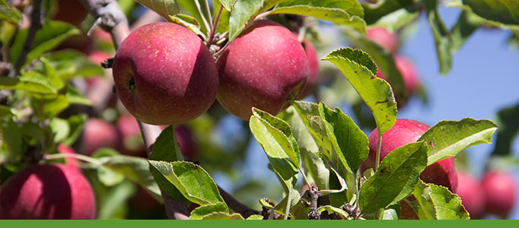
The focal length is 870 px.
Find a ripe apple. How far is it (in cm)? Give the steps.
Position in the image: (164, 74)
Opposite edges: (122, 41), (207, 109)
Apparent size = √((207 − 122)² + (109 − 41)²) = 109 px
True size ≈ 7.7 cm
Depth = focal length × true size ÷ apparent size = 870 × 7.7 ÷ 109 = 61.5 cm
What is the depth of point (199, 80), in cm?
61.2
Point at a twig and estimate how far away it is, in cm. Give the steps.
Position in the image: (237, 204)
Opposite edges: (218, 190), (259, 213)
Apparent size = √((259 − 218)² + (213 − 190)²) = 47 px
True size ≈ 3.5 cm
Depth = focal length × true size ÷ apparent size = 870 × 3.5 ÷ 47 = 64.8 cm
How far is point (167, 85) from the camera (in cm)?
60.5
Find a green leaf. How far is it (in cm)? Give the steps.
Position in the image: (367, 84)
Opposite edges: (342, 49), (394, 123)
Apparent size = √((394 − 342)² + (123 − 49)²) = 90 px
True size ≈ 6.0 cm
Depth = focal length × true size ÷ apparent size = 870 × 6.0 ÷ 90 = 58.0 cm
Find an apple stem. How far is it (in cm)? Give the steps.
Position in the image: (214, 26)
Opposite edges: (208, 44), (222, 4)
Apparent size = √((222 − 208)² + (44 − 4)²) = 42 px
True size ≈ 3.2 cm
Depth = focal length × true size ÷ apparent size = 870 × 3.2 ÷ 42 = 66.3 cm
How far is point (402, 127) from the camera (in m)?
0.64
